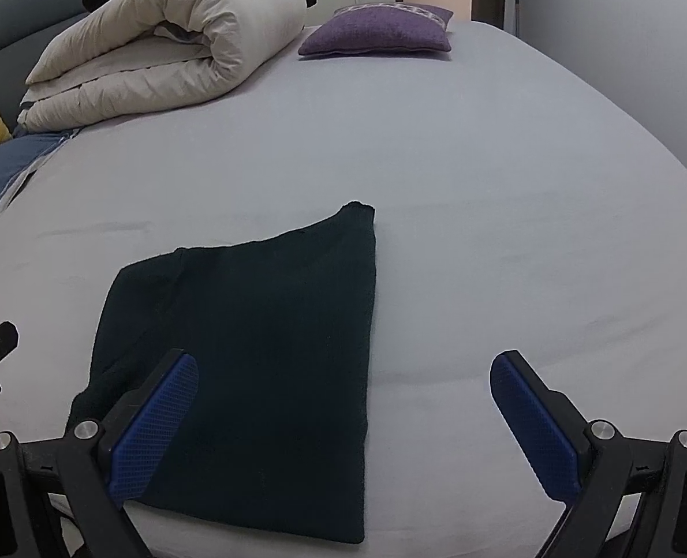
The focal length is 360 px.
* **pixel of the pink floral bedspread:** Pink floral bedspread not visible.
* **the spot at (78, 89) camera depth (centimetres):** 77.9
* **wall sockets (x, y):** Wall sockets not visible.
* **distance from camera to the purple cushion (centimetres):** 85.3
